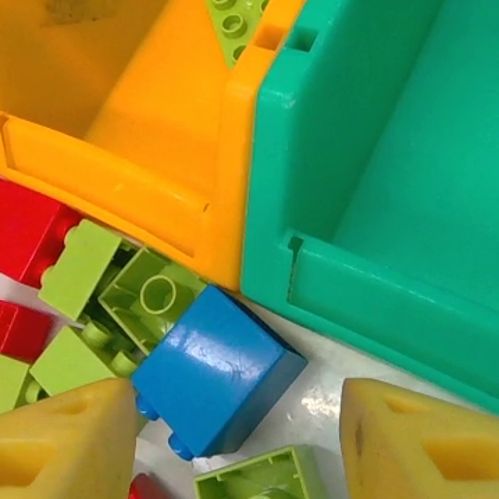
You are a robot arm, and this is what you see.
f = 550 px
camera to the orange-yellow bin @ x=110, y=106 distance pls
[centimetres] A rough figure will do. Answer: about 24 cm
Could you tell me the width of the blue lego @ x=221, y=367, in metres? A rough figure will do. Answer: about 0.04 m
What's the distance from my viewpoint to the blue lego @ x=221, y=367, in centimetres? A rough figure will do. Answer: about 16 cm
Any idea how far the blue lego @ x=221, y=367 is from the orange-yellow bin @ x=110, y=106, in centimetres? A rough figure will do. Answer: about 14 cm
